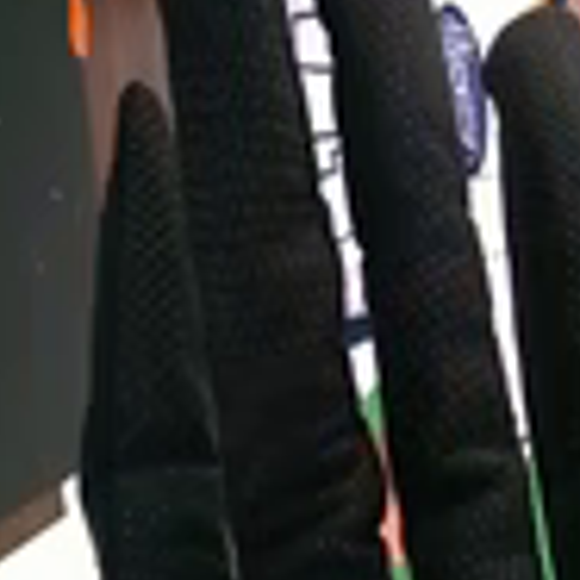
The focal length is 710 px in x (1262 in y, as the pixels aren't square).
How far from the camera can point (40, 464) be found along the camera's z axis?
0.957 ft

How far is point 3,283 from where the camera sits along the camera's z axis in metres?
0.284

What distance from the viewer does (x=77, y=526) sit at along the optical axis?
307mm

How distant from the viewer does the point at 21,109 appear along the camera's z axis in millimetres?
305

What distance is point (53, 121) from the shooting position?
1.053ft

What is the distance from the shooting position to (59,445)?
0.302 meters

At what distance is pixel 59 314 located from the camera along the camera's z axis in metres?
0.312

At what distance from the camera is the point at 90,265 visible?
13.25 inches
